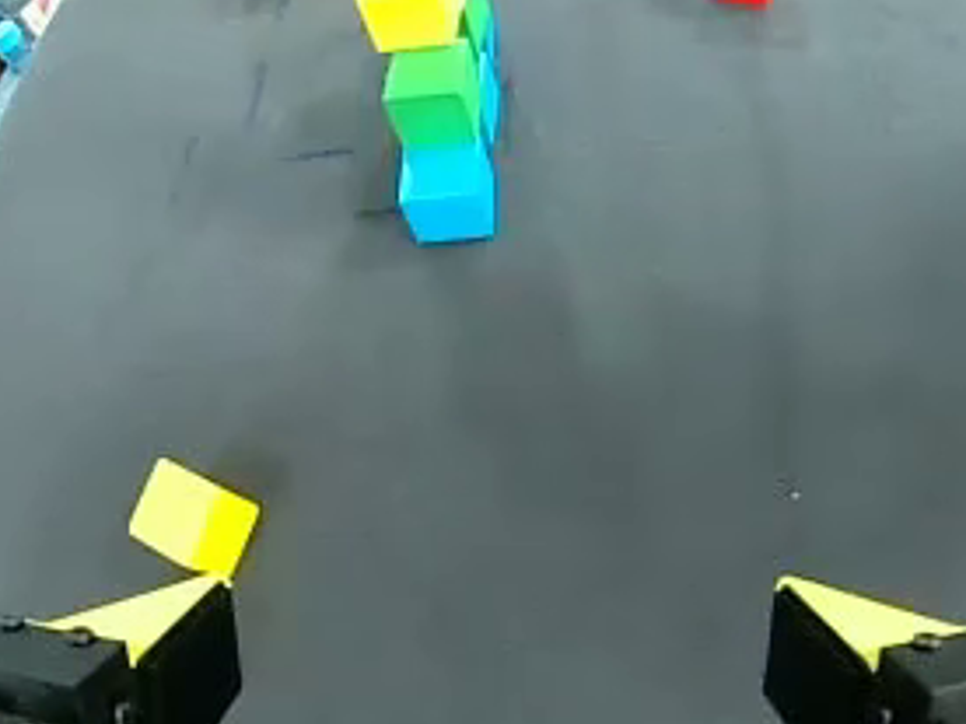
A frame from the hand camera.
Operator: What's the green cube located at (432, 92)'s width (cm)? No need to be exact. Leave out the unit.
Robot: 3
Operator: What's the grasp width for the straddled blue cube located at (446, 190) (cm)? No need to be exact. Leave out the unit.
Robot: 3
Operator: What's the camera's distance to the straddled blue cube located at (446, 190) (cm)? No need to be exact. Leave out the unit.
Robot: 27
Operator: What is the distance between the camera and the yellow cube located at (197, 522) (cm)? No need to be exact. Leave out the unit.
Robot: 22
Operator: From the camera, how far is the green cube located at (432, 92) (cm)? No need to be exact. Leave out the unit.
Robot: 25
